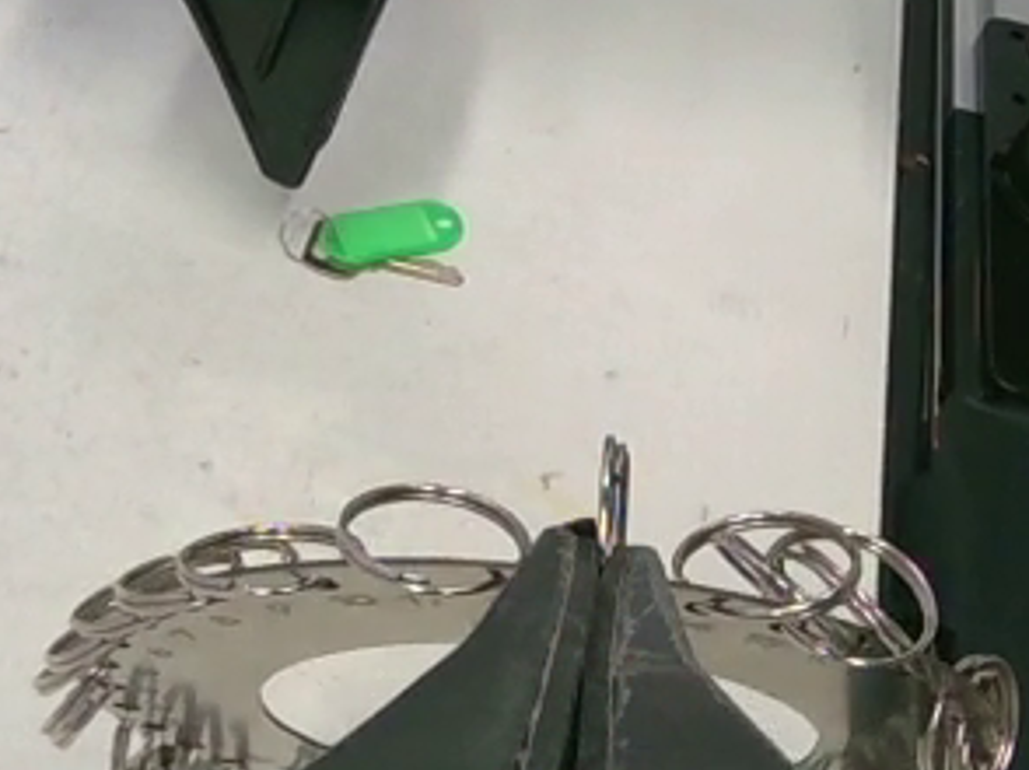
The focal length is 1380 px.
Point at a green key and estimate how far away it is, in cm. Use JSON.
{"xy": [362, 239], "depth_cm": 46.1}
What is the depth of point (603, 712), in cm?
9.6
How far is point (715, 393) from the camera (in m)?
0.46
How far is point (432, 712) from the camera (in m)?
0.10
